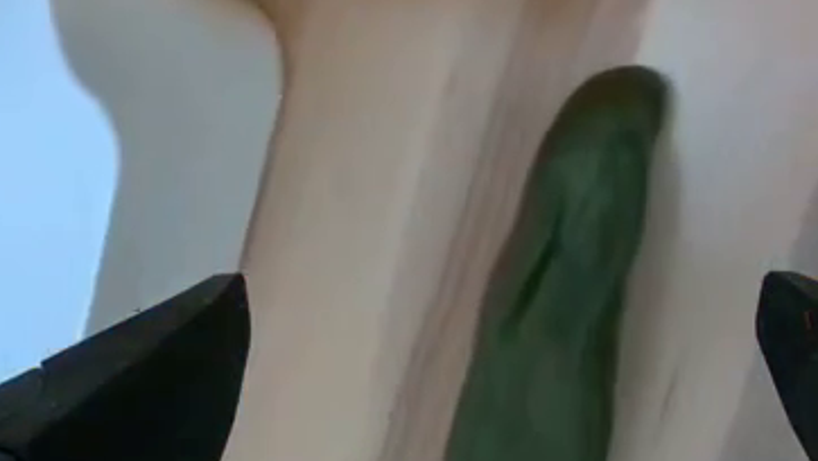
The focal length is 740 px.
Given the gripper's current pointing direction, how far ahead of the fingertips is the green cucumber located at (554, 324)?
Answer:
about 3.0 centimeters
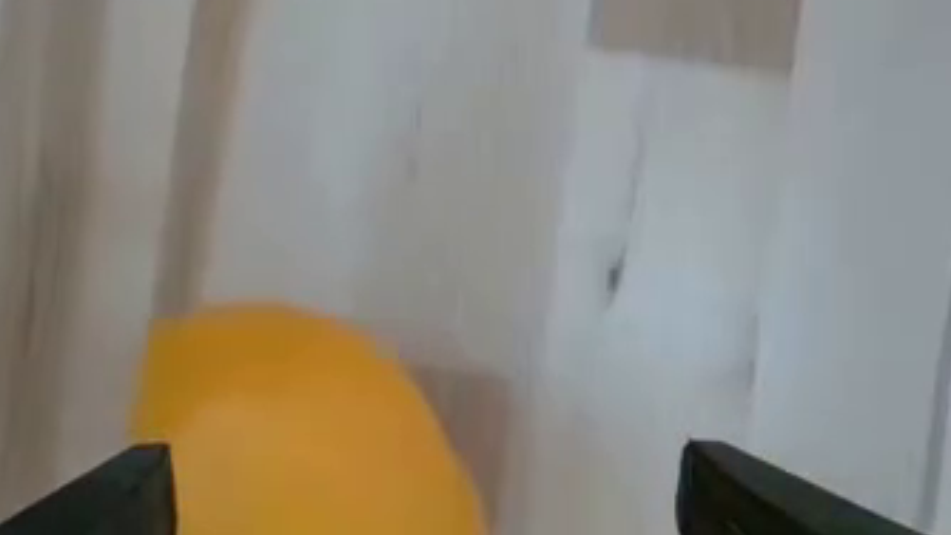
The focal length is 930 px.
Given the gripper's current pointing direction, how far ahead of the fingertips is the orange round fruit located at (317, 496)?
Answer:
about 4.1 centimeters
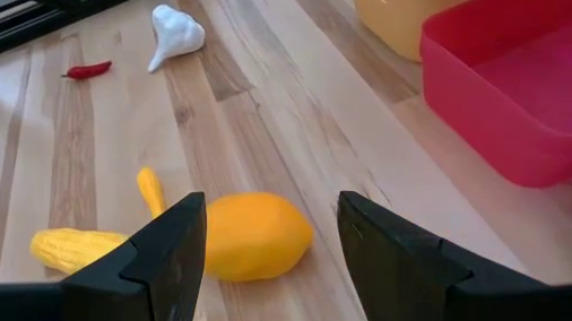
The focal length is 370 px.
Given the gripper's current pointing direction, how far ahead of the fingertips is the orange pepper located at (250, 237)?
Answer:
about 8.5 centimeters
